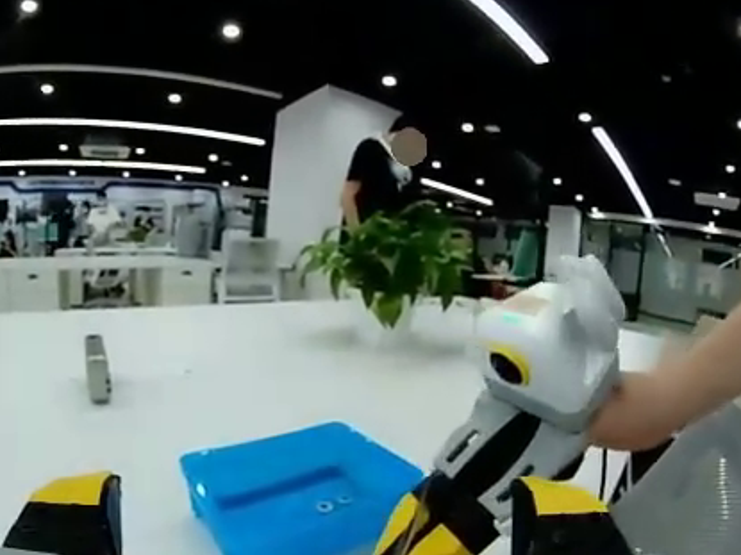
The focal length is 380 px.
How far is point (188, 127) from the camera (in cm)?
455.9
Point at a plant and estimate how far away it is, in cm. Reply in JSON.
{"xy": [409, 254], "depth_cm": 74.7}
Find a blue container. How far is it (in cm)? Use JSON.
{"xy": [290, 502], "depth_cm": 30.1}
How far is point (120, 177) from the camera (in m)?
4.64
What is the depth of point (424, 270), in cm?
75.6
